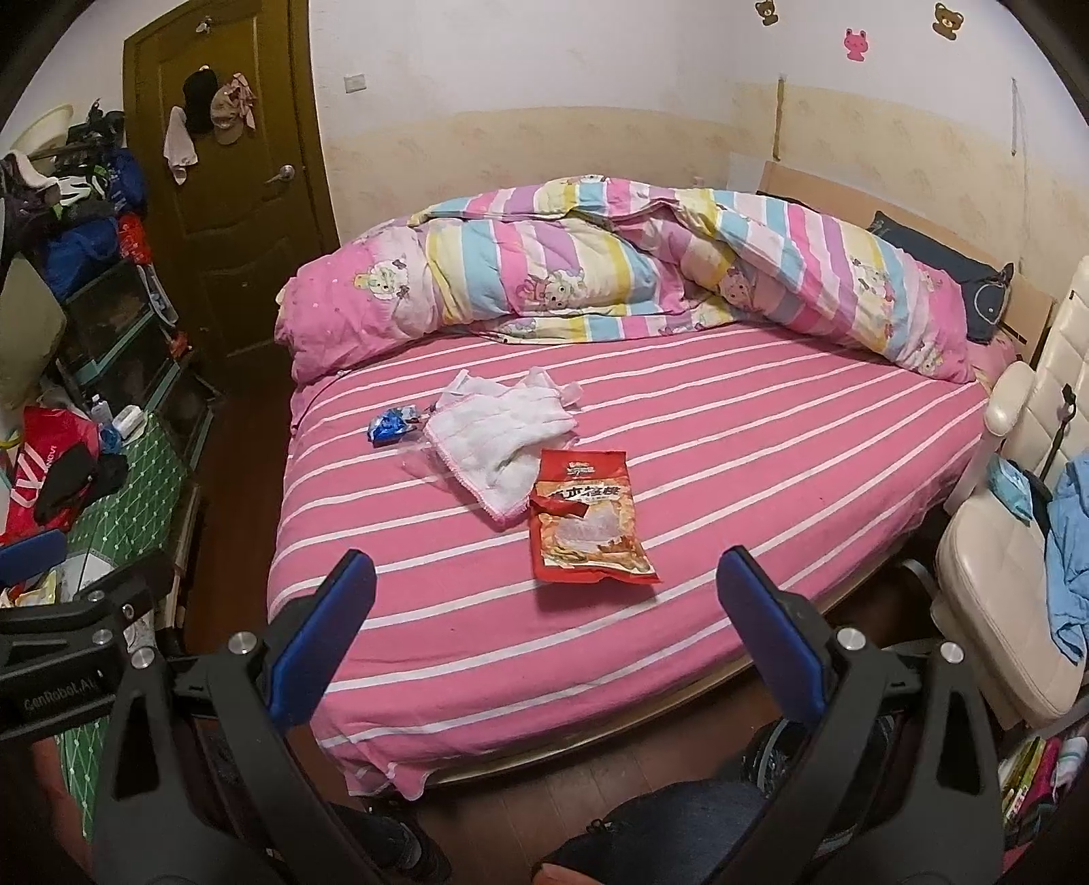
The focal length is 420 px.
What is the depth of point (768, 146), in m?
1.536
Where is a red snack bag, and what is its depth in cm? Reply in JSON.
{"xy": [584, 539], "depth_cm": 46.1}
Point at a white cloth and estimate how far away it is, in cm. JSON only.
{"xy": [489, 431], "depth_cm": 53.4}
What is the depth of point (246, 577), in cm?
94.0
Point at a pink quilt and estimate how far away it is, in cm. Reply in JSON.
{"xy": [773, 440], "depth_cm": 58.8}
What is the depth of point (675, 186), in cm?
187.8
